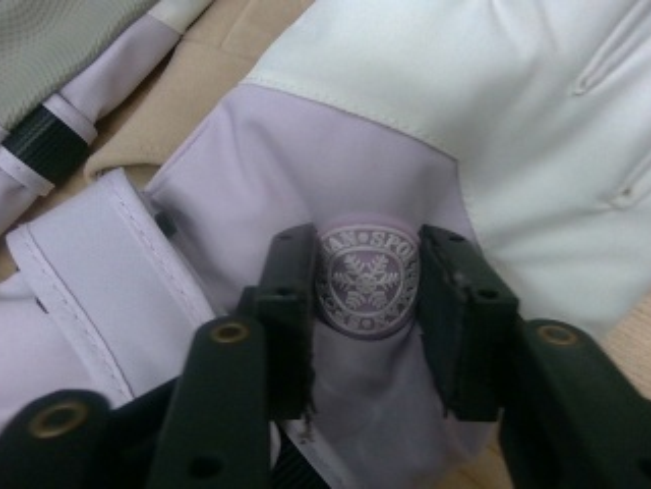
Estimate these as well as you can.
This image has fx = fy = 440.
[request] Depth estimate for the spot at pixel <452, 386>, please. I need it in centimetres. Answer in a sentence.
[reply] The depth is 7.8 centimeters.
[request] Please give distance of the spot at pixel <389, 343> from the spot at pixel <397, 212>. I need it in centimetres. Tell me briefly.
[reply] Somewhere around 2.9 centimeters.
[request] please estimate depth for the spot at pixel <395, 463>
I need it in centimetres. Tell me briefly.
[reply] Looks like 8.8 centimeters.
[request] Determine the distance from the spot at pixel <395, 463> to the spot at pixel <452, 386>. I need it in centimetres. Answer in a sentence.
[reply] It's about 2.3 centimeters.
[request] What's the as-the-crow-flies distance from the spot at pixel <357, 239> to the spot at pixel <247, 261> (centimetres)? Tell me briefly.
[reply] Estimated: 2.4 centimeters.
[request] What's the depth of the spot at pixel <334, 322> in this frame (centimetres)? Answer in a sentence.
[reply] It's roughly 9.6 centimeters from the lens.
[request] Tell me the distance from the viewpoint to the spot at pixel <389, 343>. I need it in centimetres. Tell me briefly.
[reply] Estimated at 9.6 centimeters.
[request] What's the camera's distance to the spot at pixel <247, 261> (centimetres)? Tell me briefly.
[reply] Close to 9.3 centimeters.
